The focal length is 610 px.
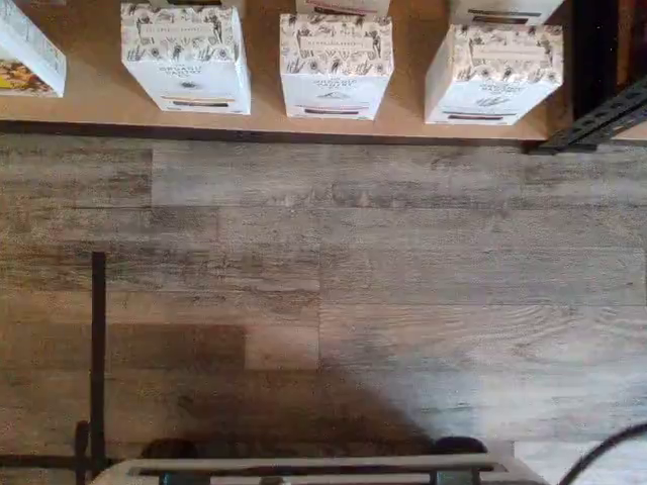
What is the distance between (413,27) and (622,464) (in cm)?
70.1

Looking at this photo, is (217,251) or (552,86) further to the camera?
(217,251)

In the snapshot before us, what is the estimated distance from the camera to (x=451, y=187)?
0.910 m

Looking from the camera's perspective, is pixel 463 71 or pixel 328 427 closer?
pixel 463 71

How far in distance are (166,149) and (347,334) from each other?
0.380 metres

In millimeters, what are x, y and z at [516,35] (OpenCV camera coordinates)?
(197, -233, 657)

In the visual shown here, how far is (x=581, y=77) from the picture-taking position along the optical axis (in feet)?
2.680

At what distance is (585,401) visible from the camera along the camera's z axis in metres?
0.906

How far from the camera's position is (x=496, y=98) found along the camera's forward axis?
0.717 meters

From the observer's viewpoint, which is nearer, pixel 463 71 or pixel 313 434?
pixel 463 71

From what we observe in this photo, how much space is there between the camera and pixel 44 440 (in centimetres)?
87.4

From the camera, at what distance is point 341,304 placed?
891 mm

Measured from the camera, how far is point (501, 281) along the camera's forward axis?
35.61 inches

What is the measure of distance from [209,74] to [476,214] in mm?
440

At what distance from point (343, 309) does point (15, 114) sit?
1.709ft

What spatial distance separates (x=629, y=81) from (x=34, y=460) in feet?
2.966

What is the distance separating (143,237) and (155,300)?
0.093m

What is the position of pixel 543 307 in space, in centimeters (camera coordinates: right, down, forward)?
(31.3, 8.0, 90.6)

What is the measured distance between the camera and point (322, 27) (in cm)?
65.4

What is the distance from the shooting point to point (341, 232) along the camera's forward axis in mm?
898

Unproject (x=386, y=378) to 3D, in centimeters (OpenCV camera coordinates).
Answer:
(7.9, 18.2, 88.7)
